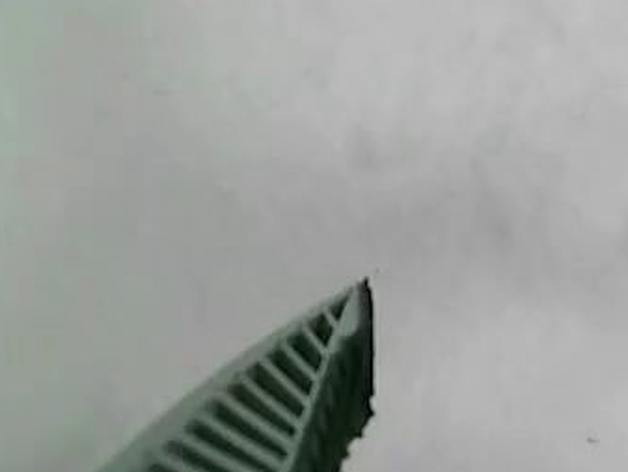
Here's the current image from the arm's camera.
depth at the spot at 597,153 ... 19 centimeters
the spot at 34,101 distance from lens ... 23 centimeters
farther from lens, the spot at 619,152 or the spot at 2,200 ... The spot at 2,200
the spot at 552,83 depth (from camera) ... 20 centimeters
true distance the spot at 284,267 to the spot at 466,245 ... 4 centimeters
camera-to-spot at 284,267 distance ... 20 centimeters
